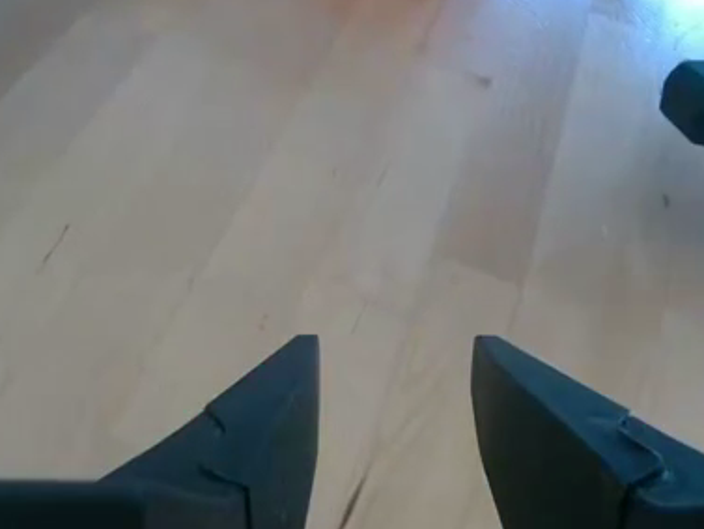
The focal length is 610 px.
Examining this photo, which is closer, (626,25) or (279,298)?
(279,298)

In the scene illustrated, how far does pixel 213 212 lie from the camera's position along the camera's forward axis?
0.971 feet

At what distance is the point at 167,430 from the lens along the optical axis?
24.3cm

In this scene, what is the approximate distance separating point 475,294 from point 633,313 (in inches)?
3.16

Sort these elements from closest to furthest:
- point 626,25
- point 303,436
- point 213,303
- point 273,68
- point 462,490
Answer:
point 303,436 < point 462,490 < point 213,303 < point 273,68 < point 626,25

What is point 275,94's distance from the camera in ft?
1.110

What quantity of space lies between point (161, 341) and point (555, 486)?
215 millimetres

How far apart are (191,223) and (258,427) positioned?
235mm

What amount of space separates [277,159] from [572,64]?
20.4 cm

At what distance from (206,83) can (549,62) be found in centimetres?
21.3

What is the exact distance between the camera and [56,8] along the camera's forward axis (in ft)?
1.145

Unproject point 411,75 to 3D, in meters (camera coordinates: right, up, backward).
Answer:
(0.035, 0.112, -0.360)

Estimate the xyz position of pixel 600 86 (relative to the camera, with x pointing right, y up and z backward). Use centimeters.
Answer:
(15.4, 11.1, -37.8)

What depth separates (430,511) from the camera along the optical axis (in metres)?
0.242

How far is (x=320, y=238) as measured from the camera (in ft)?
0.974

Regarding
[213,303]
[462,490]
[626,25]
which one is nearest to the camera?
[462,490]

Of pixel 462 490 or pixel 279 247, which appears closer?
pixel 462 490

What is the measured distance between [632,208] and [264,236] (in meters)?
0.201

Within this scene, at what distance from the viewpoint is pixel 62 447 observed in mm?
234

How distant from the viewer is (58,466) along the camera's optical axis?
231mm

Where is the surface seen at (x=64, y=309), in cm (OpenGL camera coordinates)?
(-12.6, -2.0, -26.2)

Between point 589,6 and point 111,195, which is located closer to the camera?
point 111,195

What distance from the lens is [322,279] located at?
0.286m
